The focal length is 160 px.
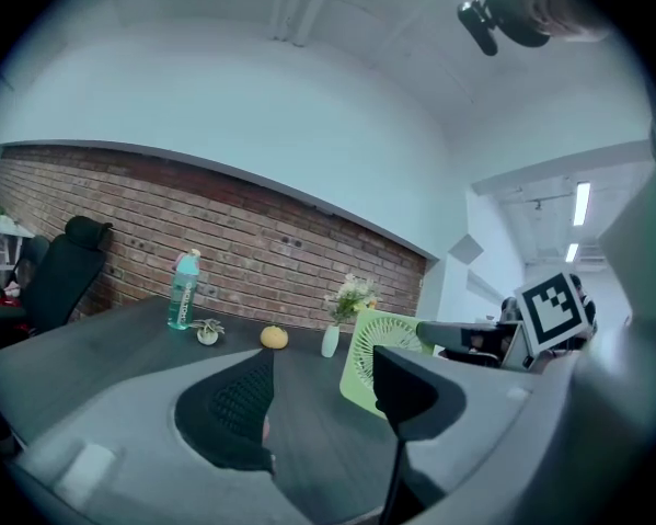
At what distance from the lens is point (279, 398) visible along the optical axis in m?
0.300

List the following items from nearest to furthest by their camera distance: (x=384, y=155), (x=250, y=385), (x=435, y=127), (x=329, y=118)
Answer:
1. (x=250, y=385)
2. (x=329, y=118)
3. (x=384, y=155)
4. (x=435, y=127)

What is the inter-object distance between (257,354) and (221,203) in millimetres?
894

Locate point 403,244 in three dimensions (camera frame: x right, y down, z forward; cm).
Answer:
(53.4, -12.6, 110.8)

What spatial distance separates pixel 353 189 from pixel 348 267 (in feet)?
1.510

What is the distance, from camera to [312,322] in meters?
0.900

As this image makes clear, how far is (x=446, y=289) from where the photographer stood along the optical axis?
1114 mm

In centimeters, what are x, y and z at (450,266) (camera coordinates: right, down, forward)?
(97.6, 3.0, 114.4)

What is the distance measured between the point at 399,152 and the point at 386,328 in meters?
1.292

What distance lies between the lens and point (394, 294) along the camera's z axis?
1147mm

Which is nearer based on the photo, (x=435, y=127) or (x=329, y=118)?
(x=329, y=118)

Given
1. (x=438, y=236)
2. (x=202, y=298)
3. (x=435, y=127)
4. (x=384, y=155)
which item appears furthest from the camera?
(x=435, y=127)

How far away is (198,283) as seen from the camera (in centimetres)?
68.0

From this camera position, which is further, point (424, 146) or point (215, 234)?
point (424, 146)

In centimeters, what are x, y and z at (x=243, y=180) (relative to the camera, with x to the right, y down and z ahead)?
(-44.4, -43.7, 77.1)

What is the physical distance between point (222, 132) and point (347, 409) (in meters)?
1.165

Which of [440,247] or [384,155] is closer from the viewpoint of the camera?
[384,155]

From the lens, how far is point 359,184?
35.02 inches

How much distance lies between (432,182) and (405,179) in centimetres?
35.9

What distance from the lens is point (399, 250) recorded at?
3.847 ft

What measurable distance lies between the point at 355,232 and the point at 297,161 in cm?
53.1

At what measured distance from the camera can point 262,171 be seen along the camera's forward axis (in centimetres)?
68.4

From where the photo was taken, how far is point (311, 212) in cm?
91.6
